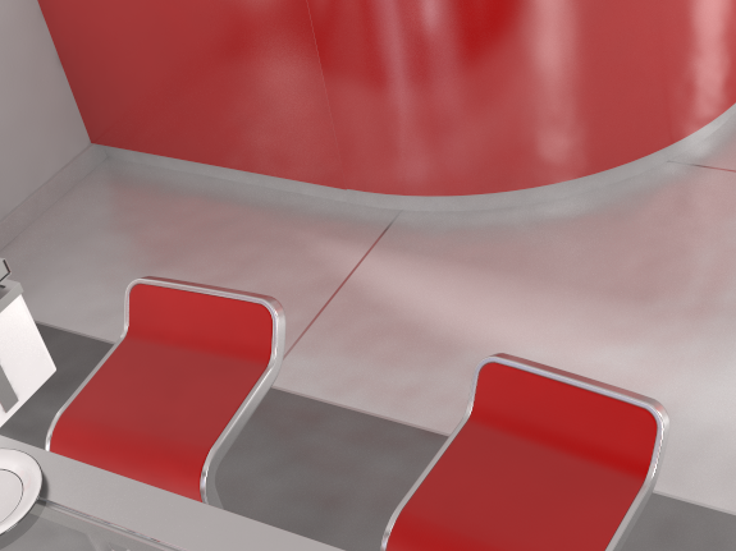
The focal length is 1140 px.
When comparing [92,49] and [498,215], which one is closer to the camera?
[498,215]

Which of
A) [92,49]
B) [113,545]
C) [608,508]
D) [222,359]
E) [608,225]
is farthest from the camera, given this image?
[92,49]

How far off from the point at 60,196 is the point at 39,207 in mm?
120

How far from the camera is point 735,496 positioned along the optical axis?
2.89 m

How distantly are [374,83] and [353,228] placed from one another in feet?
1.85

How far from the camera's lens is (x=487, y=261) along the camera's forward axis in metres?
3.82

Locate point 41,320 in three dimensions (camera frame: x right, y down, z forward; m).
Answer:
(-1.12, 0.16, 3.96)

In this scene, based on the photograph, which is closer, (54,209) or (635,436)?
(635,436)

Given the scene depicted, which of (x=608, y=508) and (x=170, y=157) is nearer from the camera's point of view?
(x=608, y=508)

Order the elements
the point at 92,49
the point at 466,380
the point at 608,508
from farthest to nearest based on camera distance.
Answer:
the point at 92,49
the point at 466,380
the point at 608,508

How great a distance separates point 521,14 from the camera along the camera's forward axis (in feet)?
11.6

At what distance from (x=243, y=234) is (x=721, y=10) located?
184 centimetres

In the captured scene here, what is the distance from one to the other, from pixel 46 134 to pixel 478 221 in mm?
1721

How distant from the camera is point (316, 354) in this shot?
11.8ft

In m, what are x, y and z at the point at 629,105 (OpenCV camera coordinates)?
(0.88, -0.57, 3.83)

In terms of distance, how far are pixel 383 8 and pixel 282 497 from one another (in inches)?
60.8

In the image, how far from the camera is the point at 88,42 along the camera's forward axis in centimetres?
431

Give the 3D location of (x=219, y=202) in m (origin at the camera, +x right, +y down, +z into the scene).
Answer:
(-0.56, -0.27, 4.36)

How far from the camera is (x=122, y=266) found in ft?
13.6

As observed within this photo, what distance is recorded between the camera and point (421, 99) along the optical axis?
3761 mm

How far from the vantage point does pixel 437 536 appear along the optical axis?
203cm

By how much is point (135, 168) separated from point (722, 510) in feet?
9.11

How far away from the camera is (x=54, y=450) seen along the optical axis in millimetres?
2422
